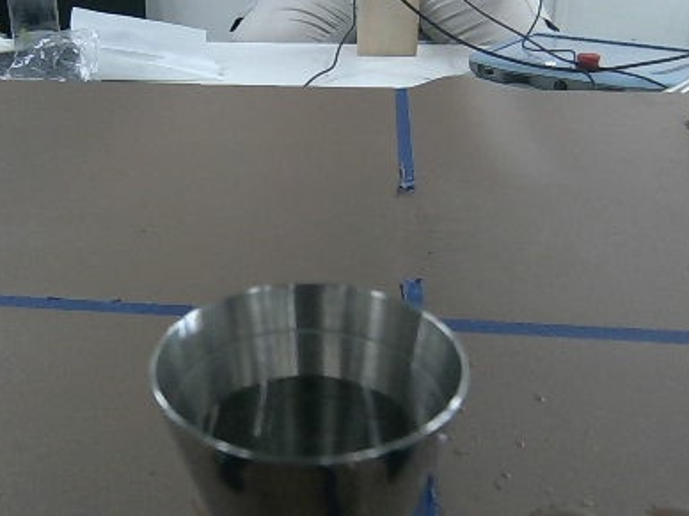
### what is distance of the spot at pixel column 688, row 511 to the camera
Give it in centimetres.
26.8 cm.

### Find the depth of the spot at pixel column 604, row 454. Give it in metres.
0.291 m.

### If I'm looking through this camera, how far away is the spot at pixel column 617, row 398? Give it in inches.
12.6 in.

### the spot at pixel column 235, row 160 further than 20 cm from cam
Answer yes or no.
Yes.

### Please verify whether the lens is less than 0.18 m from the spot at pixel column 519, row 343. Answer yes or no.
No.

